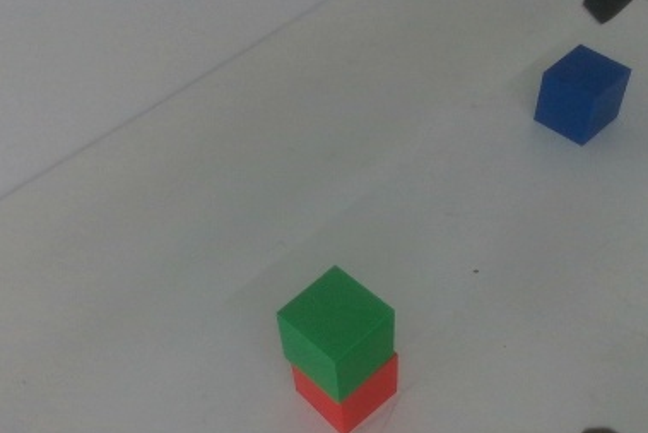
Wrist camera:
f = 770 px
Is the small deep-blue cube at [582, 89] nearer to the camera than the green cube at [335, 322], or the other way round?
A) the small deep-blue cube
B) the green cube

B) the green cube

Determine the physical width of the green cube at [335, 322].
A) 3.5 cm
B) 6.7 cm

B) 6.7 cm

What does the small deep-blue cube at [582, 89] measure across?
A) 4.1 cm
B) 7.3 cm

B) 7.3 cm

